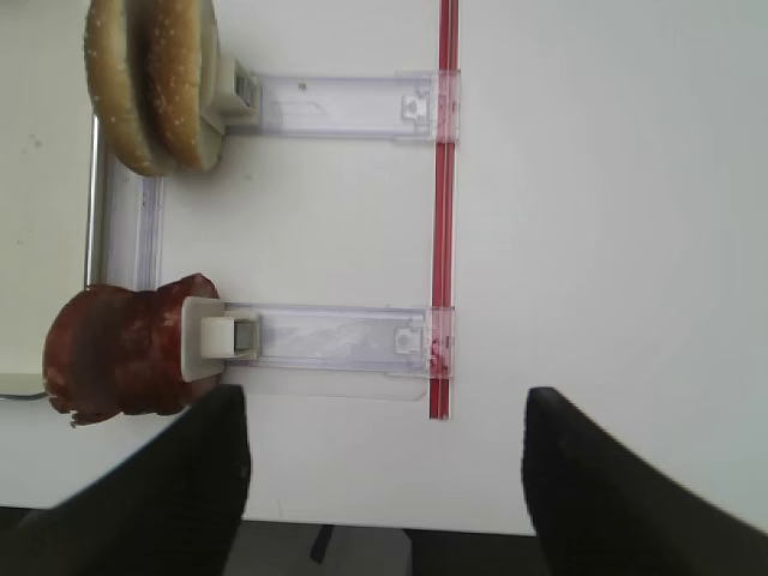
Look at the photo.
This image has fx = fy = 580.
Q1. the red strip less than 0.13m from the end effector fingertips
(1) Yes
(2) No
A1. 2

